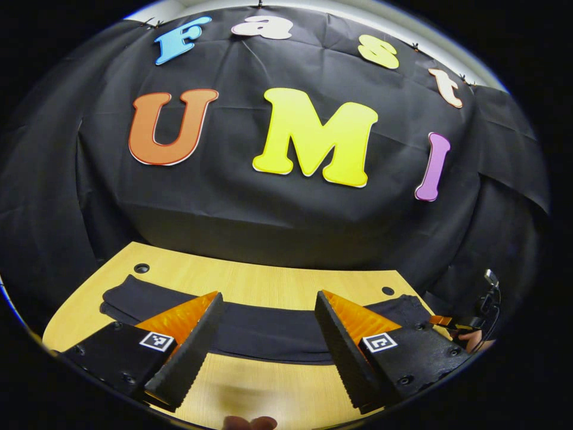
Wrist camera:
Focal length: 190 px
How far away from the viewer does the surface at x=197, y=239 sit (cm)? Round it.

61

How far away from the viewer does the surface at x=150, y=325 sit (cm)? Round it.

7

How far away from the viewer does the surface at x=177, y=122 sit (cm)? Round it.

47

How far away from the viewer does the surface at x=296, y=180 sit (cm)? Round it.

57

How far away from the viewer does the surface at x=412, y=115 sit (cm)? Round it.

51

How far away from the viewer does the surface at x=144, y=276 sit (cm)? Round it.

45

